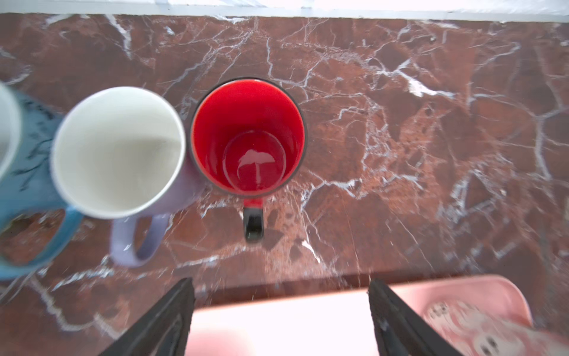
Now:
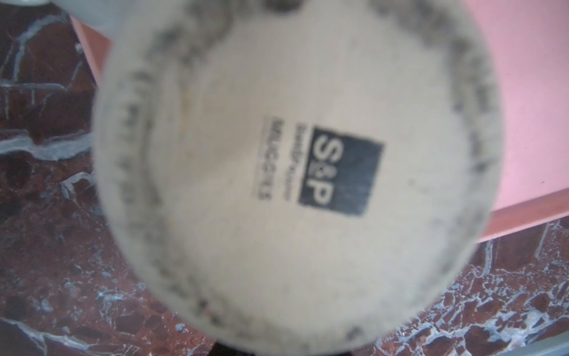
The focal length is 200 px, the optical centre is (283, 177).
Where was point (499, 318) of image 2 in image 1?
out of view
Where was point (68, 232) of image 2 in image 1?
out of view
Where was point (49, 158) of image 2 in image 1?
out of view
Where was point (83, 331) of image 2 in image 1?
out of view
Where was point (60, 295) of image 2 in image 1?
out of view
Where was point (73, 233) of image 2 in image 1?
out of view
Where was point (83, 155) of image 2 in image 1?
out of view
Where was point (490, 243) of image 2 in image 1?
out of view
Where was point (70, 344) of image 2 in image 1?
out of view
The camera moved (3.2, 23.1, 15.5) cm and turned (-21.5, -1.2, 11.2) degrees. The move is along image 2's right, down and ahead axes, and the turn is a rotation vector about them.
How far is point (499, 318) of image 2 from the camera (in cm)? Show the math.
Same point in image 1: out of view, so can't triangulate
Estimated depth ≈ 15.2 cm
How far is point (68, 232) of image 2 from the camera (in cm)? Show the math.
Same point in image 1: out of view, so can't triangulate
Estimated depth ≈ 11.9 cm
